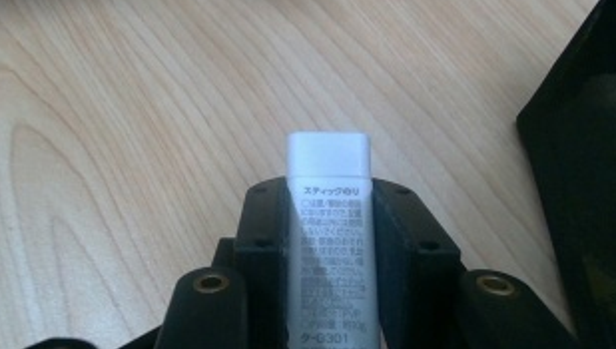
Let me know the depth of the spot at pixel x=256, y=122.

Estimated at 15.1 cm.

What's the as-the-crow-flies distance from the spot at pixel x=268, y=226 to the white glue stick seen at x=325, y=258?

approx 1.8 cm

More than 12 cm between the camera and the white glue stick seen at x=325, y=258?

nope

distance camera the spot at pixel x=102, y=278

That's 12.3 cm.

